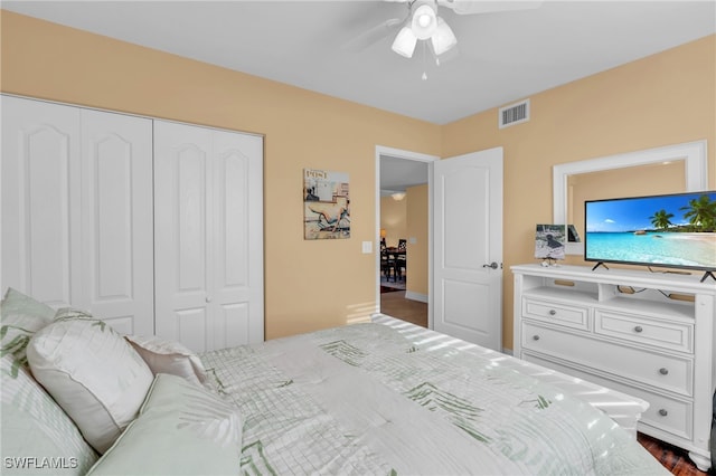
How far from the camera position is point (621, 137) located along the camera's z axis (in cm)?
258

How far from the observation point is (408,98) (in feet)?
10.6

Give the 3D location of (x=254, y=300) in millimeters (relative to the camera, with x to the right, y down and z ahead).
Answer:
(-867, 520, 2791)

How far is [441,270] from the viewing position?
3.80 m

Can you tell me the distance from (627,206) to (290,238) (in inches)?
104

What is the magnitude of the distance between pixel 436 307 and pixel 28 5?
159 inches

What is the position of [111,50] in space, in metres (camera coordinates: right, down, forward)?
(-1.65, -1.25, 2.22)

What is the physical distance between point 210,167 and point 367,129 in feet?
5.27

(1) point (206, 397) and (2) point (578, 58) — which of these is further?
(2) point (578, 58)

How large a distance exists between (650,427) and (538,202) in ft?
6.02

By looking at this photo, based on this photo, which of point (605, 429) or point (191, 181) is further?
point (191, 181)

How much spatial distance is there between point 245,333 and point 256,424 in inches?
70.3

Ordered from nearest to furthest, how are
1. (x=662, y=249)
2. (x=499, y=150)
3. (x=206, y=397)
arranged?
(x=206, y=397) → (x=662, y=249) → (x=499, y=150)

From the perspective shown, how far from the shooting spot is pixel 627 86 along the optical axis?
2541 millimetres

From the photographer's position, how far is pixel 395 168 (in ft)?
19.0

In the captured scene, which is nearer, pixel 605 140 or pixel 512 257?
pixel 605 140

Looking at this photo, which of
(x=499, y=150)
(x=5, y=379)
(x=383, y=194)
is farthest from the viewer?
(x=383, y=194)

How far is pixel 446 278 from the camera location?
12.3 ft

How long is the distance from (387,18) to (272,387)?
2.12 m

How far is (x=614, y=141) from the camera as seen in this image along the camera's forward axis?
2.61 metres

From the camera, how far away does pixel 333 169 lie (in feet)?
10.5

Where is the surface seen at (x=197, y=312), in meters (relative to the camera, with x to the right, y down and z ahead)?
(-1.23, 0.57, 2.55)

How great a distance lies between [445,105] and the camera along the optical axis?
3.38m
